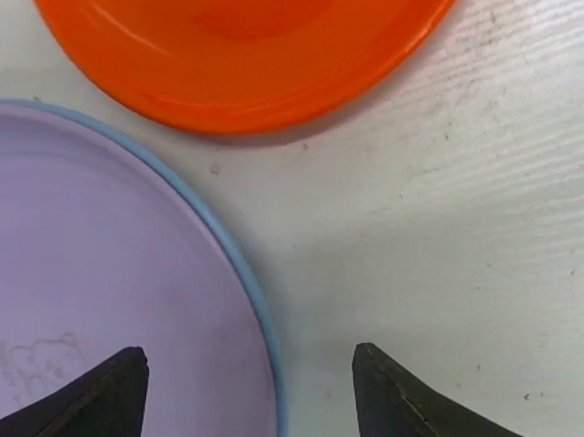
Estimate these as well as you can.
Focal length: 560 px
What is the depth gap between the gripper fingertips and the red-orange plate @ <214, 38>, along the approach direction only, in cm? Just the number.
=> 9
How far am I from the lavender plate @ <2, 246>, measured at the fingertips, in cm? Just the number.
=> 11
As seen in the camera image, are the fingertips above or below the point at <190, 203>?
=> below
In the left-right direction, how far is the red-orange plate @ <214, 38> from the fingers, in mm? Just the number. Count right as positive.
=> -11
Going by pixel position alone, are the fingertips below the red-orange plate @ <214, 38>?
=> yes
